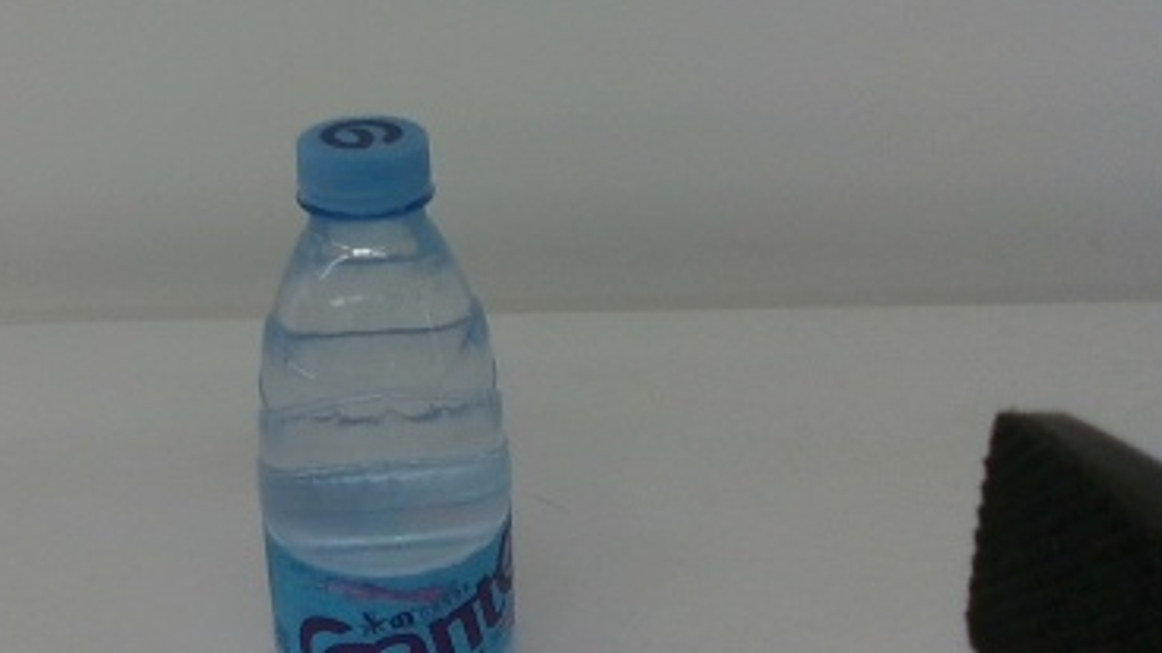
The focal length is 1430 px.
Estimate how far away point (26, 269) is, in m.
0.67
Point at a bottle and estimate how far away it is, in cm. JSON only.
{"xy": [383, 433], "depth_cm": 33.4}
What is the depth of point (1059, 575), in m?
0.10
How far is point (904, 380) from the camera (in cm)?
54.8
